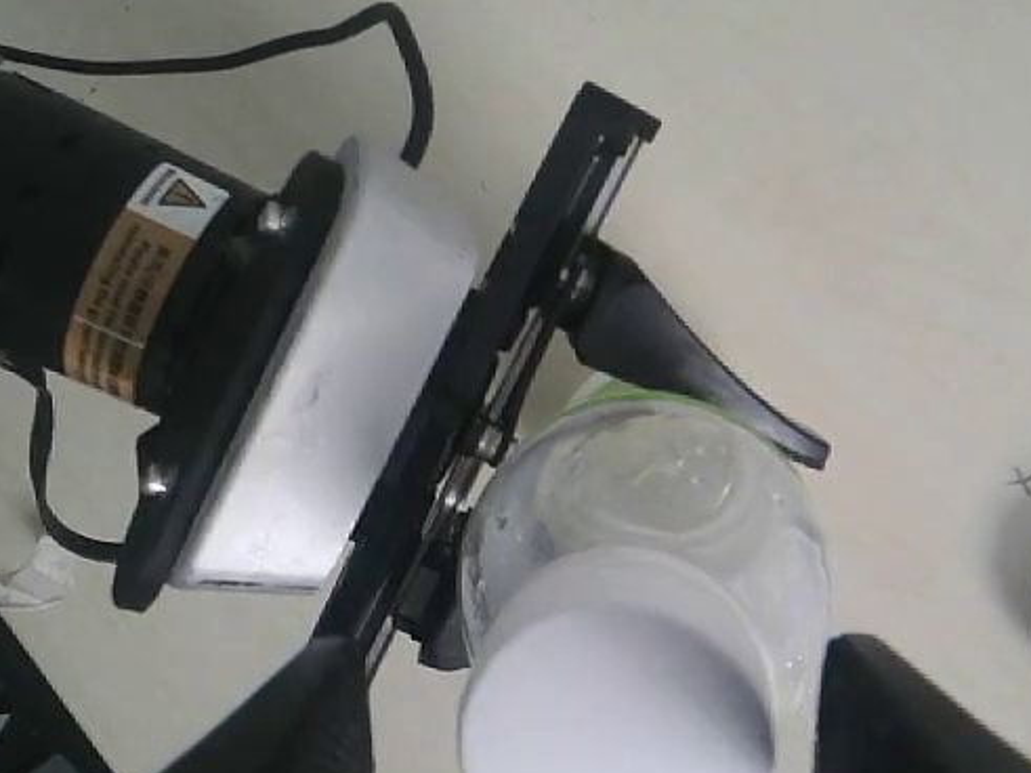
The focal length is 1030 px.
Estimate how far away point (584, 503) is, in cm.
16.8
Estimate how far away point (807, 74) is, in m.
0.356
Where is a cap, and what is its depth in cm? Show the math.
Location: (614, 753)
Endpoints: (463, 722), (771, 722)
Span in pixels = 771 - 463 = 308 px
Real span ≈ 3.8 cm
Depth = focal length · real span / span in pixels = 1030 · 3.8 / 308 = 12.7 cm
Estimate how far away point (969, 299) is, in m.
0.341
